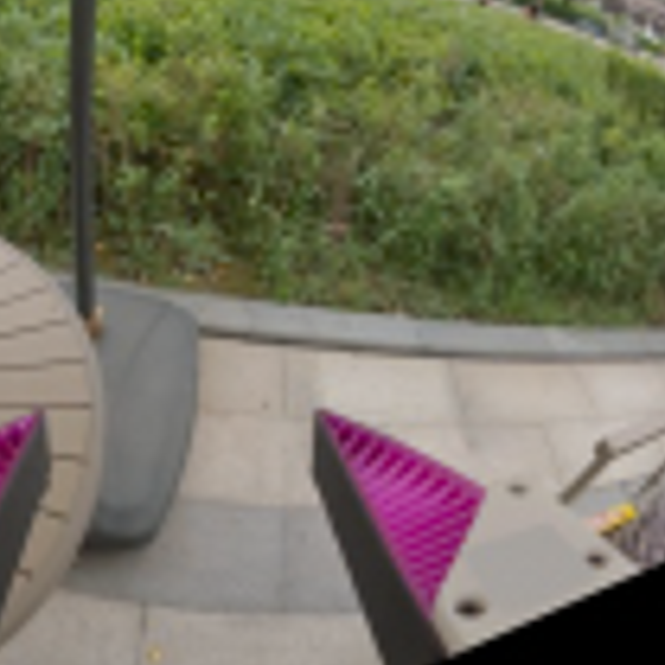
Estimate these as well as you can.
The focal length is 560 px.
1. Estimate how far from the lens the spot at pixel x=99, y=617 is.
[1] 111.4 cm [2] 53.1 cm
[1]
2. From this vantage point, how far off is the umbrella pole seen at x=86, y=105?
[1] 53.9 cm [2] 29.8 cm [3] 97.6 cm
[3]
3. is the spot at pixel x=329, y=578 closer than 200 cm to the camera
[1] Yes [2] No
[1]
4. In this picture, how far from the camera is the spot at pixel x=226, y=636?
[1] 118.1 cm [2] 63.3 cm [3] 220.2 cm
[1]
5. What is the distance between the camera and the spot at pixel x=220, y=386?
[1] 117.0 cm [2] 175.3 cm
[2]
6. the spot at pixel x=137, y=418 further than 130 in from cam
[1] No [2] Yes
[1]
